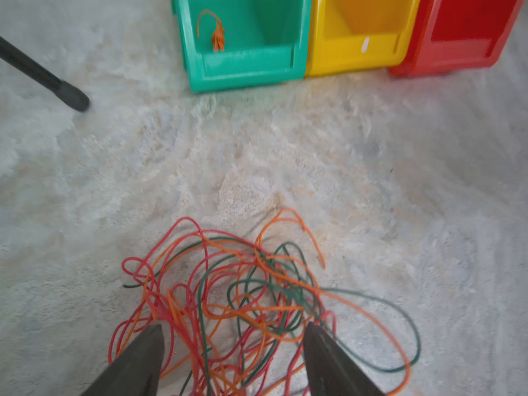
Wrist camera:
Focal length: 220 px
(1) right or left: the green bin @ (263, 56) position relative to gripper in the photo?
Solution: Right
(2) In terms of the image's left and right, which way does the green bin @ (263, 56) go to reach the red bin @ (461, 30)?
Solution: Right
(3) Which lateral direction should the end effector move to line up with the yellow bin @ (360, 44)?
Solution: Right
